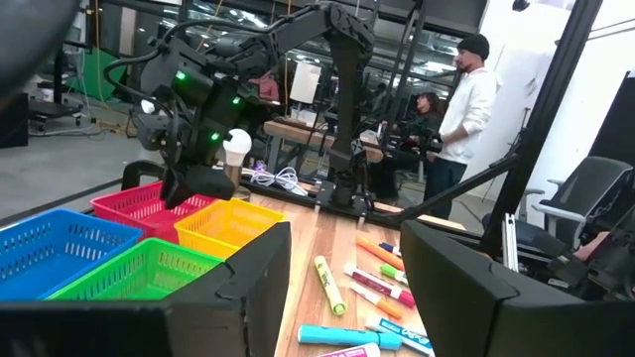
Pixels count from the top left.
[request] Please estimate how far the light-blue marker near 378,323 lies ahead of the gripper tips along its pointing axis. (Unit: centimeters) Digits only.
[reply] 21.6
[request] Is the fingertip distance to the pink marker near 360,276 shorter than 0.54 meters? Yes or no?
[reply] Yes.
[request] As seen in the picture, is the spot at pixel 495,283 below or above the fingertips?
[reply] Below.
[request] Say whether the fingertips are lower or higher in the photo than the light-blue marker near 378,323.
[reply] Higher.
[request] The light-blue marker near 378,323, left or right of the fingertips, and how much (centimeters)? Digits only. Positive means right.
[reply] 6.2
